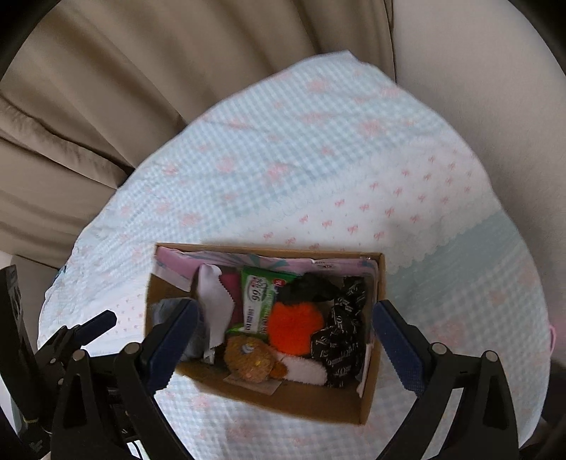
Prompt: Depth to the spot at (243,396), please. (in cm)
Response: Approximately 17.8 centimetres

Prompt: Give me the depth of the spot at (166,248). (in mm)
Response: Approximately 295 millimetres

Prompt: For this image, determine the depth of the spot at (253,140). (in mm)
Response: Approximately 393 millimetres

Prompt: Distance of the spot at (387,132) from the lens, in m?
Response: Approximately 0.305 metres

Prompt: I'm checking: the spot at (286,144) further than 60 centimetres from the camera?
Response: No

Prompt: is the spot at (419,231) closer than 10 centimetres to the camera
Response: No

